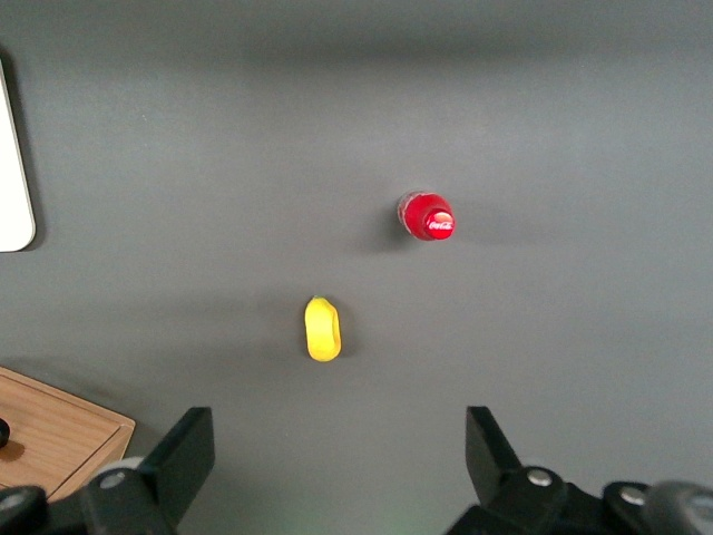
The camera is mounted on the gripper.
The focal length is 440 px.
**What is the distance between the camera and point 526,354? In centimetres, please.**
The range from the camera to point 526,354 is 63.0cm.

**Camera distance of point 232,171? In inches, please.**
Point 232,171 sits 21.9in from the camera.

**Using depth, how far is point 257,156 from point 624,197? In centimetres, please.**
The Euclidean distance from point 257,156 to point 624,197 measures 47.8cm.

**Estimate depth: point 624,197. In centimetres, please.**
Point 624,197 sits 58.3cm from the camera.

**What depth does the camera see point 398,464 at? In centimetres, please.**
The estimated depth of point 398,464 from the camera is 65.8cm.

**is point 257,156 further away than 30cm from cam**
yes

